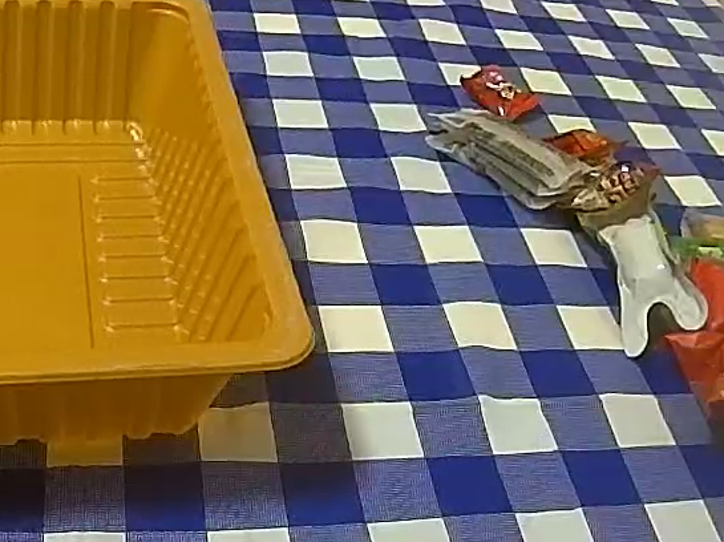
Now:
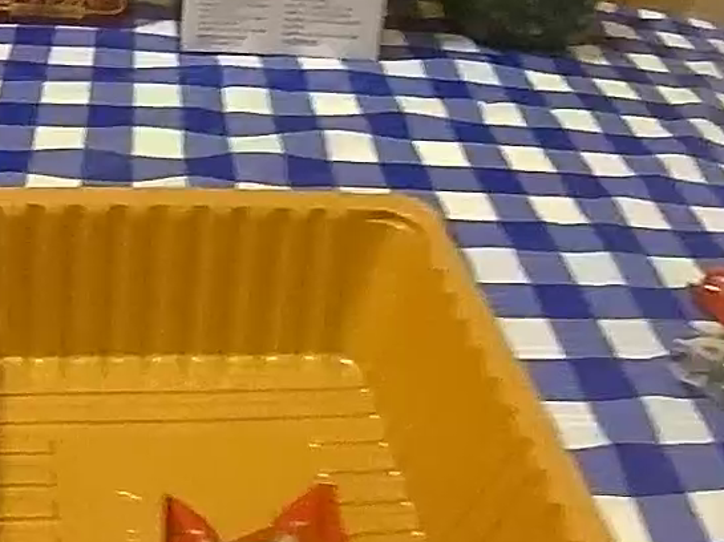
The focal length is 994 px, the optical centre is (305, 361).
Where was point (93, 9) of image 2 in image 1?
out of view
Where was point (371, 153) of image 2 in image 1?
out of view
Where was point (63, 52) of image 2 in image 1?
out of view
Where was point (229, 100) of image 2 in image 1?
out of view
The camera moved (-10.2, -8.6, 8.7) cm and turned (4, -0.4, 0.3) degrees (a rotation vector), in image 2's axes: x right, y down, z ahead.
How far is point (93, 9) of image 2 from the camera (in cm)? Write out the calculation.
In image 1: out of view, so can't triangulate
Depth ≈ 63.6 cm
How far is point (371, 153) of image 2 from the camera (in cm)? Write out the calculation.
In image 1: out of view, so can't triangulate
Depth ≈ 56.0 cm
